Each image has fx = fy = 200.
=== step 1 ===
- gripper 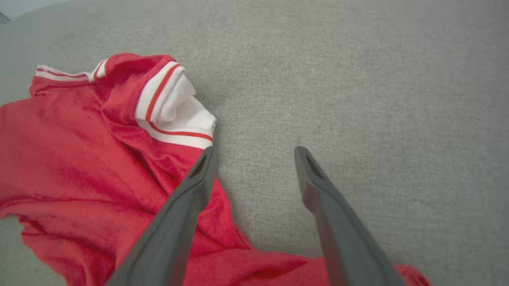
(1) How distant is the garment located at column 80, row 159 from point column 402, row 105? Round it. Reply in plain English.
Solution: 30 centimetres
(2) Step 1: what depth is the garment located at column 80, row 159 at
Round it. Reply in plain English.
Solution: 18 centimetres from the camera.
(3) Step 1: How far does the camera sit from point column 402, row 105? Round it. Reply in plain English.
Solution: Looks like 17 centimetres.
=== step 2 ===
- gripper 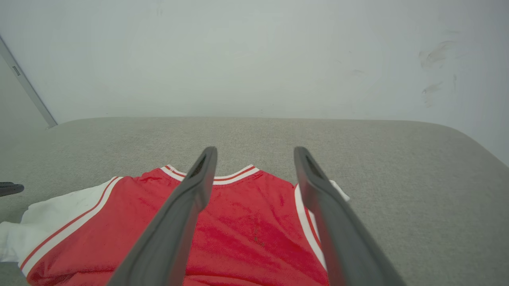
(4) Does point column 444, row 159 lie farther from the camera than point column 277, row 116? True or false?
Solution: false
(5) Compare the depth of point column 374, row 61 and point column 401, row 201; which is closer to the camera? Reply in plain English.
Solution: Point column 401, row 201, it seems.
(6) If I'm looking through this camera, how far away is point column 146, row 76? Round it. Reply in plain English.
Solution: Close to 65 centimetres.
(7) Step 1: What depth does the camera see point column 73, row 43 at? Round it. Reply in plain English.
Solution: Point column 73, row 43 sits about 29 centimetres away.
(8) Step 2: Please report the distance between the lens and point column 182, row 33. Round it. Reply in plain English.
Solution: Point column 182, row 33 sits about 55 centimetres away.
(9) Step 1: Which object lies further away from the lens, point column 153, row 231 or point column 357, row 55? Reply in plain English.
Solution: I think point column 357, row 55.
